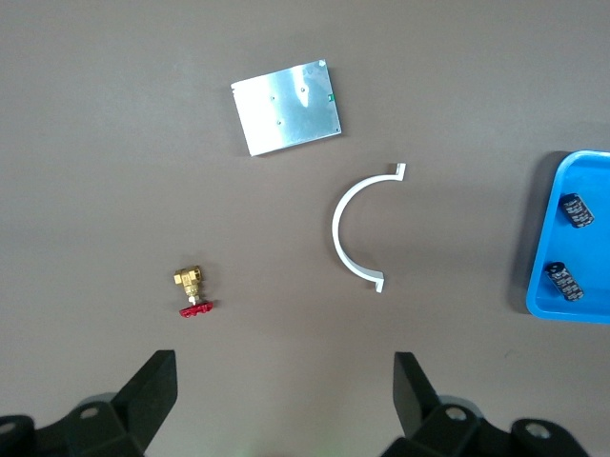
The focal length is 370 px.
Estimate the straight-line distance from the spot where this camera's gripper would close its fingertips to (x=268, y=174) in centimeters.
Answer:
42.3

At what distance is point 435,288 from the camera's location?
0.600 metres

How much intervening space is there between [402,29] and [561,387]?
0.656 meters

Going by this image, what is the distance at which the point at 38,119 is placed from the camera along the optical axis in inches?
21.02

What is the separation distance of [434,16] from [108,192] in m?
0.539

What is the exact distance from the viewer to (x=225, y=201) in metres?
0.565

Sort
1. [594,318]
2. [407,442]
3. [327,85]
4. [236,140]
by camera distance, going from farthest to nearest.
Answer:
[594,318] → [236,140] → [327,85] → [407,442]

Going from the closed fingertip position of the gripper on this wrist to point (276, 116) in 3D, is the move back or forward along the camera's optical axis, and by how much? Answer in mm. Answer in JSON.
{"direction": "forward", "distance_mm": 339}

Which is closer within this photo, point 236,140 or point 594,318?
point 236,140

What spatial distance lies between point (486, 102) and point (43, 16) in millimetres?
633

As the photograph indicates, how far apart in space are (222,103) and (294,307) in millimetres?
335

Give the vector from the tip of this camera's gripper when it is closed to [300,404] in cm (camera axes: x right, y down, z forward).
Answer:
(-0.3, 24.0, 48.3)

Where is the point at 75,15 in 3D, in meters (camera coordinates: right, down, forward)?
(-0.319, -0.299, 0.504)

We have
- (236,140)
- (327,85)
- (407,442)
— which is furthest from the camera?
(236,140)

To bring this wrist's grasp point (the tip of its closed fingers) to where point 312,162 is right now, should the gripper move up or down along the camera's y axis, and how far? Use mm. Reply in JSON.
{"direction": "up", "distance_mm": 168}

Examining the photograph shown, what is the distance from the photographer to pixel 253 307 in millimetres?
606

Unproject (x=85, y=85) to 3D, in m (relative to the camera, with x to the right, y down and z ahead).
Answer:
(-0.319, -0.212, 0.524)

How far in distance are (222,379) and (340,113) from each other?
0.480 metres

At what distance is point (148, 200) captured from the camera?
22.19 inches

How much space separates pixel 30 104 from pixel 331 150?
44.0cm

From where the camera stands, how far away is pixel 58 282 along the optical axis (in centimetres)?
59.1

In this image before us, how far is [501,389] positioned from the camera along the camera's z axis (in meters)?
0.645

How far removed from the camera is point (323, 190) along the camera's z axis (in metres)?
0.563

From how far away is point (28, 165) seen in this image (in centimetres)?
54.9

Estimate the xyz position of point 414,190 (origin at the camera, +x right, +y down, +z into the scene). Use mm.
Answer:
(162, -64, 563)

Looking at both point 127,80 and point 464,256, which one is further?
point 464,256

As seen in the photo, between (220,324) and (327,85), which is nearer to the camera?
(327,85)
